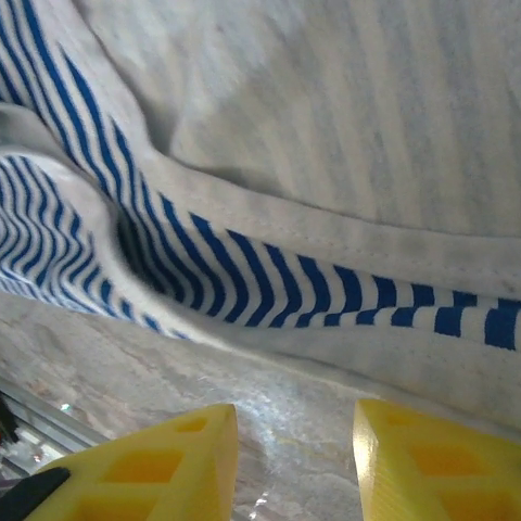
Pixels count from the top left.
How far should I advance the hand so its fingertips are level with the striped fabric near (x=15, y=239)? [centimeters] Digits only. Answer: 10.1
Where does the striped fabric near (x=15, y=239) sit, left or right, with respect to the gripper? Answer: left
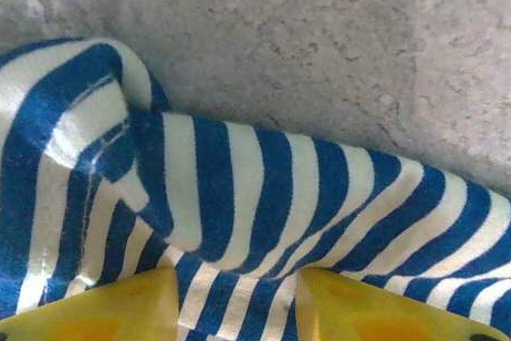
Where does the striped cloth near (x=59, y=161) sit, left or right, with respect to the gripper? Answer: left
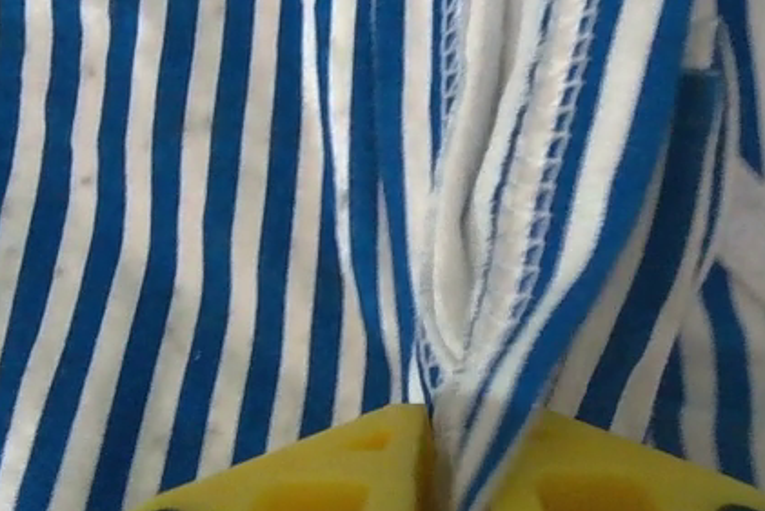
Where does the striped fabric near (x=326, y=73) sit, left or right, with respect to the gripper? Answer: left
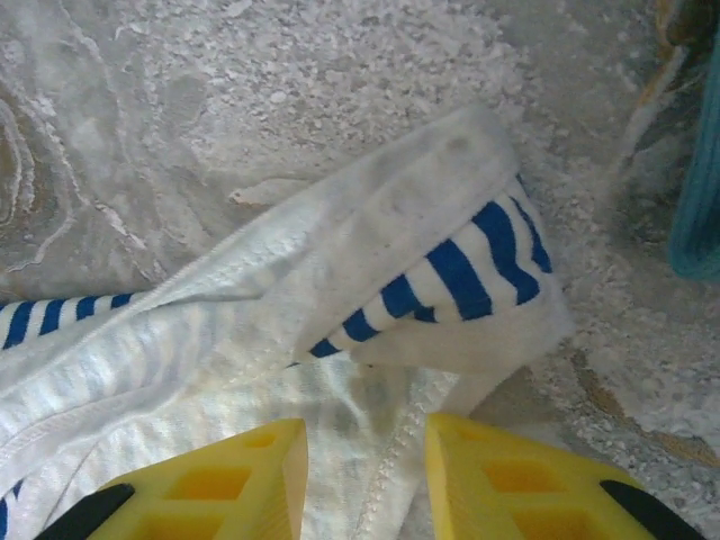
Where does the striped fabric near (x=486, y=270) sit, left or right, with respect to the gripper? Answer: right
